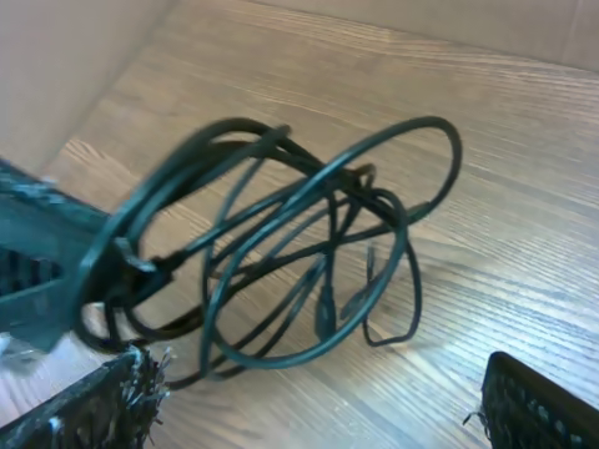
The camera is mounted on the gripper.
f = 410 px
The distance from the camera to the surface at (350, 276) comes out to eighteen inches.
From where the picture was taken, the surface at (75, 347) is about twenty-three inches away.
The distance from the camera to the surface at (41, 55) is twenty-eight inches.
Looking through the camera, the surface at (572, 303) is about fourteen inches away.
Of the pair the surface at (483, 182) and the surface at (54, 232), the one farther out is the surface at (483, 182).
